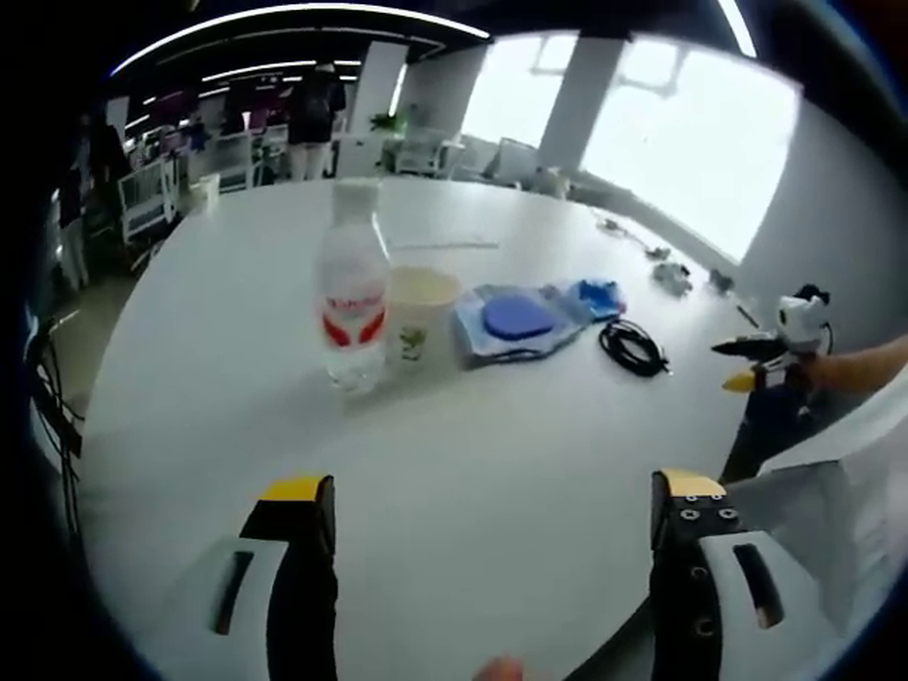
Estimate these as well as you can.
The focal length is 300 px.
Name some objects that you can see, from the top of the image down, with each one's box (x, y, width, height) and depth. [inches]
green potted plant: [370, 114, 36, 19]; 100.8 in
white chair: [393, 131, 55, 45]; 104.7 in
clear plastic water bottle: [316, 179, 74, 214]; 6.7 in
paper cup: [387, 267, 74, 105]; 9.7 in
blue plastic wrapper: [454, 279, 169, 87]; 17.1 in
coiled black cable: [599, 319, 71, 58]; 17.4 in

